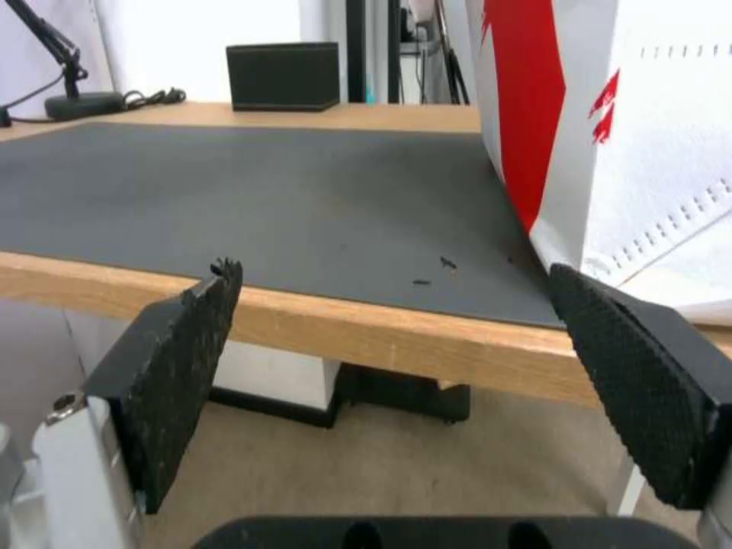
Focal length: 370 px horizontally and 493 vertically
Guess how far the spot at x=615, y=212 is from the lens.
The spot at x=615, y=212 sits about 0.188 metres away.

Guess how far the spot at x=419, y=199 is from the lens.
The spot at x=419, y=199 sits about 0.351 metres away.

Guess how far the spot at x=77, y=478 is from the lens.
The spot at x=77, y=478 sits about 0.063 metres away.

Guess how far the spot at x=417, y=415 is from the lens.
The spot at x=417, y=415 sits about 1.199 metres away.

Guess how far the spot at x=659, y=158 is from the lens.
The spot at x=659, y=158 sits about 0.177 metres away.

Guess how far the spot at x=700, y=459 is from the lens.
The spot at x=700, y=459 sits about 0.070 metres away.

